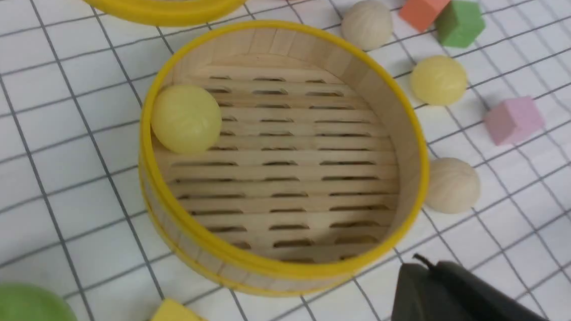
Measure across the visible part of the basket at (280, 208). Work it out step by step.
Actual span ≈ 21.7 cm
Edge pixels: (249, 21), (312, 291)
Span in pixels = √((312 − 249)² + (291 − 21)²) = 277 px
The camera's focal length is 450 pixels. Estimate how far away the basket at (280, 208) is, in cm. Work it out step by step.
Depth = focal length × actual span / span in pixels = 450 × 21.7 / 277 = 35.3 cm
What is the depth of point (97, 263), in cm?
32.7
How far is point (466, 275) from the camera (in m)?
0.107
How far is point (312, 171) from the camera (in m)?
0.364
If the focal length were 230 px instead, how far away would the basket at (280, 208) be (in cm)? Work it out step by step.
Depth = focal length × actual span / span in pixels = 230 × 21.7 / 277 = 18.0 cm
